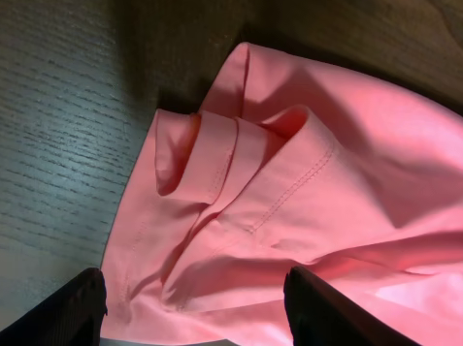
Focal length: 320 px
* **the pink cloth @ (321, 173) left/right of gripper:** Right.
* **required vertical fingertip shift to the pink cloth, wrist frame:** Up: 1.0cm.
* **the pink cloth z distance from camera:** 14.0cm.
